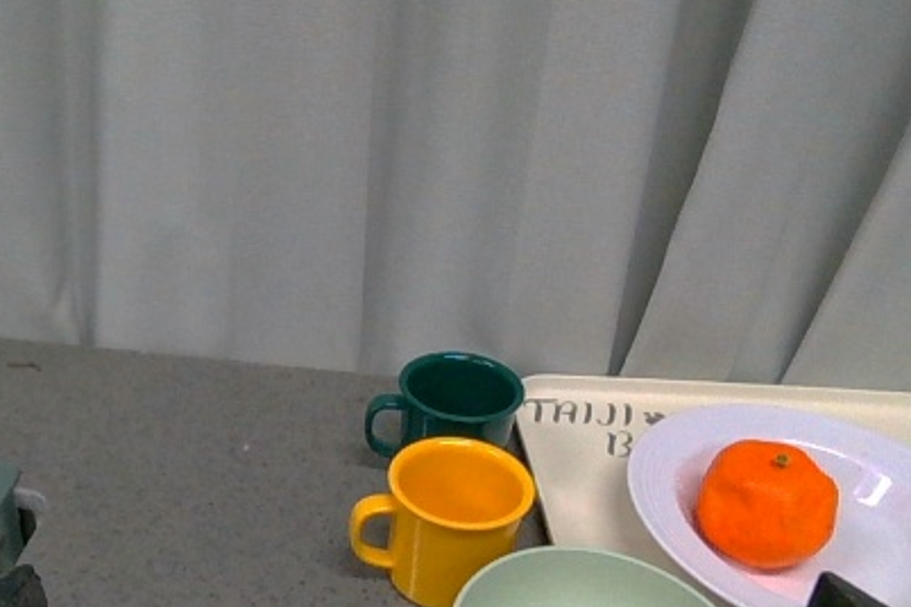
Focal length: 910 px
- how wide the yellow mug is (millimetres)? Leave out the unit.
= 72
- Please tell me the depth of the yellow mug as seen from the camera. Use millimetres. Leave out the unit.
= 506
